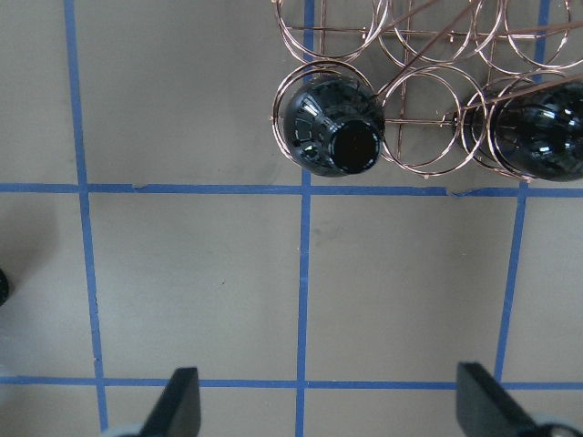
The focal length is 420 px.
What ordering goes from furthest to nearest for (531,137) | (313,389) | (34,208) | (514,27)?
(313,389), (34,208), (514,27), (531,137)

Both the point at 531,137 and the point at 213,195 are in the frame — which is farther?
the point at 213,195

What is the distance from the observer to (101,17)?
0.418 metres

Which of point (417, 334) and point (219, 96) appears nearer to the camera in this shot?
point (219, 96)

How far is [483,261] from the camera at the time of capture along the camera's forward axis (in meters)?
0.473

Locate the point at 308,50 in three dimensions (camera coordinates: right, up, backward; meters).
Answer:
(0.011, 0.155, -0.395)

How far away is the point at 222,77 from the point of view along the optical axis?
1.412ft

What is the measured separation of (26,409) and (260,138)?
44.2cm

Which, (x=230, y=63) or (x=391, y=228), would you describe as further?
(x=391, y=228)

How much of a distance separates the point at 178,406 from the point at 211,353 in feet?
1.315

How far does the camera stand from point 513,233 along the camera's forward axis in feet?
1.529

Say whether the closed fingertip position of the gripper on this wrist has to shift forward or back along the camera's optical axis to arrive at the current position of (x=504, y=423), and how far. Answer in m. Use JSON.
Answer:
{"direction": "back", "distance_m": 0.048}

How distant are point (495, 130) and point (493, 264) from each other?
19.7 cm

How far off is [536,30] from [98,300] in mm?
551

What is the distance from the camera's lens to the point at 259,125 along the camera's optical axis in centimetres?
44.1

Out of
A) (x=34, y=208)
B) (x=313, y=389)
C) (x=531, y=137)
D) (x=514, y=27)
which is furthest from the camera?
(x=313, y=389)

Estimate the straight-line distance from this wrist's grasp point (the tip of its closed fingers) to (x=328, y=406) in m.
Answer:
0.394

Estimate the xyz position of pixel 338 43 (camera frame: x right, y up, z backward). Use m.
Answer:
(0.042, 0.173, -0.422)

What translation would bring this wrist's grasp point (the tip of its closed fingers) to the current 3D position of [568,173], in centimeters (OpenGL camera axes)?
(17.7, 8.9, -13.0)

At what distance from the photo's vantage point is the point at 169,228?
1.527 feet

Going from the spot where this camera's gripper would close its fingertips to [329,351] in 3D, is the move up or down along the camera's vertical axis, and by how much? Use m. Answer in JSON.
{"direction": "down", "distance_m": 0.101}

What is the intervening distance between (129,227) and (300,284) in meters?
0.200

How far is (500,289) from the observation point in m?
0.480

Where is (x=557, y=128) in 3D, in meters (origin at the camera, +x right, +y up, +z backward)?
(0.173, 0.058, -0.278)

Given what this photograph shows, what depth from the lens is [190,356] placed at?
499mm

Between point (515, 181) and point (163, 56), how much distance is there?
0.392 metres

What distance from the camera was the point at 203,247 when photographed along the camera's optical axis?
47.0 cm
